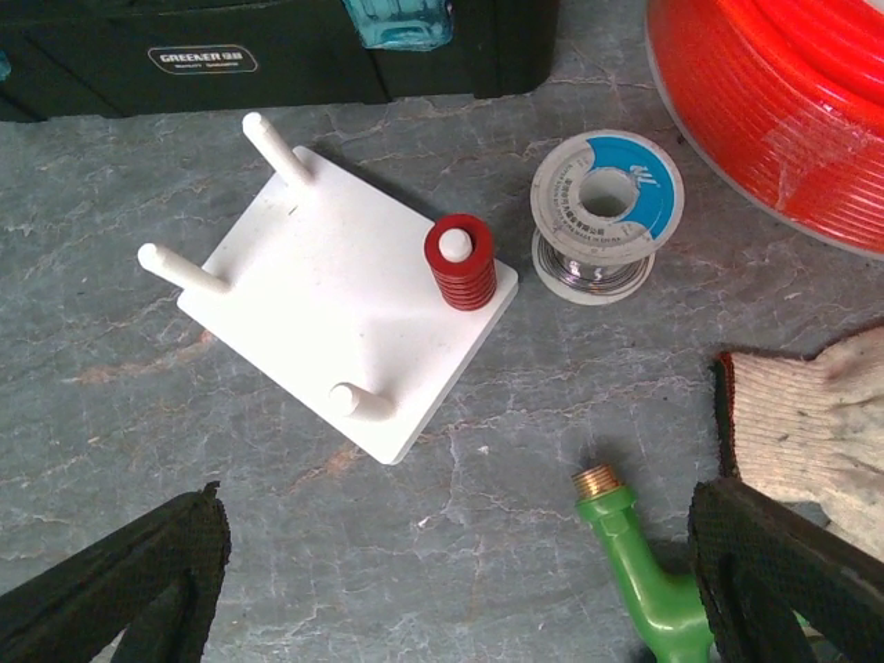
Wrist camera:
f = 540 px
The width of the solder spool at pixel column 605, row 189 is 6.1 cm.
In this photo, of the solder spool at pixel column 605, row 189 and the black toolbox at pixel column 115, row 58, the more distant one is the black toolbox.
From the work glove at pixel column 799, row 421 to the solder spool at pixel column 605, row 189 it is 14.0 cm.
The photo places the work glove at pixel column 799, row 421 at a depth of 24.5 cm.
The Euclidean distance from the green hose nozzle at pixel column 667, row 613 to the black toolbox at pixel column 115, row 58 measures 39.3 cm.
